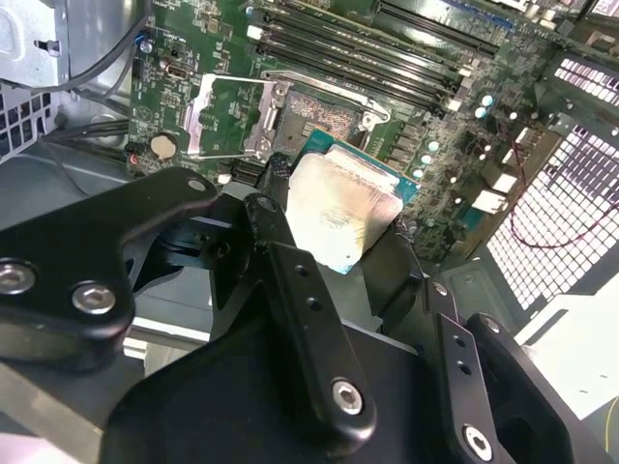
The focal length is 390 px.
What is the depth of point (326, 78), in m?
0.280
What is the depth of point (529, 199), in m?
0.285
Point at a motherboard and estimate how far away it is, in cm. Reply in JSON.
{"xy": [422, 82], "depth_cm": 27.8}
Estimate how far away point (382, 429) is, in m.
0.066
